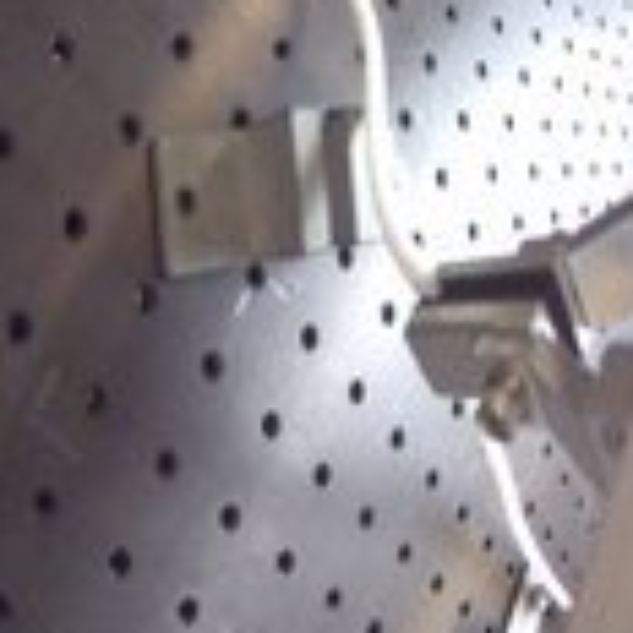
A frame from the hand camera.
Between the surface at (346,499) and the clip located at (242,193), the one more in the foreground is the clip located at (242,193).
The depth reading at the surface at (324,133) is 6.5 in.
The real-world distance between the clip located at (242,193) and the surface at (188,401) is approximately 1.8 in.
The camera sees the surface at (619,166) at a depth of 12.7 in.
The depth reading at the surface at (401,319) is 8.1 in.
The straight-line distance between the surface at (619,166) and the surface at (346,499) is 10.0 in.
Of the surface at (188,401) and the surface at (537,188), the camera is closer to the surface at (188,401).
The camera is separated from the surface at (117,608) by 5.7 in.
